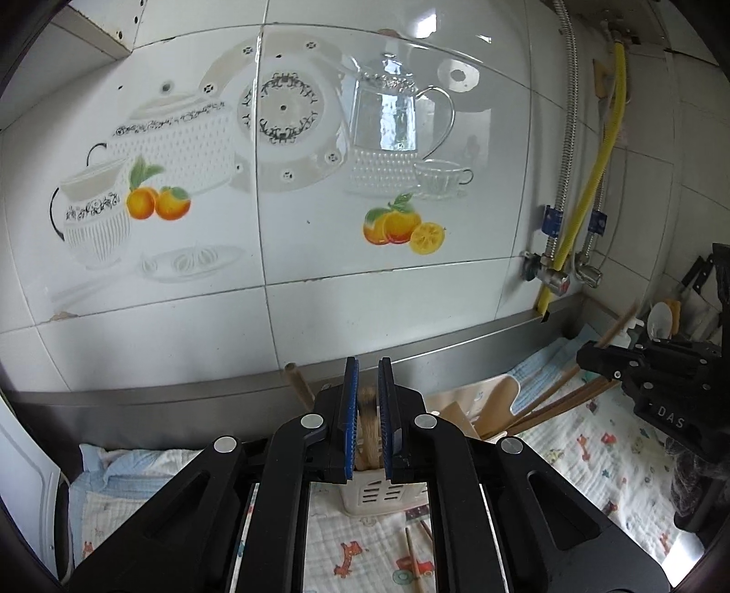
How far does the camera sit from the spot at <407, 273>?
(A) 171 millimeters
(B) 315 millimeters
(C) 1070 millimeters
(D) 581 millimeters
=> B
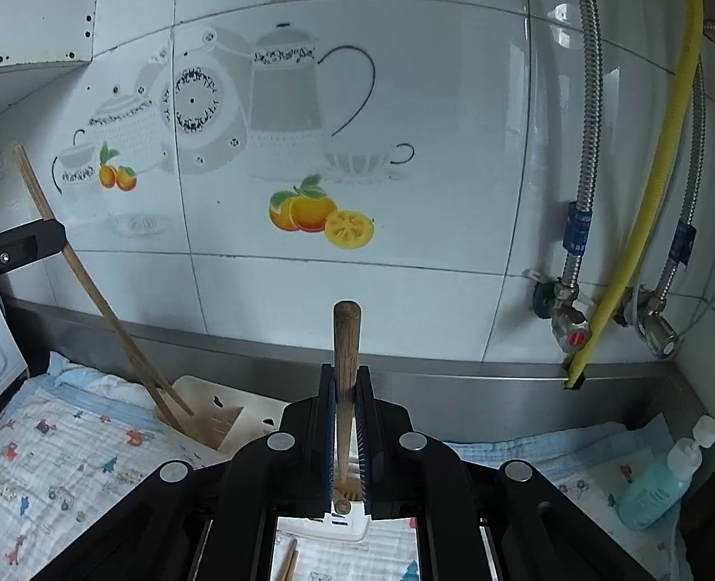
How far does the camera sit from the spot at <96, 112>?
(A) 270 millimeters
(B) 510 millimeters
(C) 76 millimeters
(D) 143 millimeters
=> A
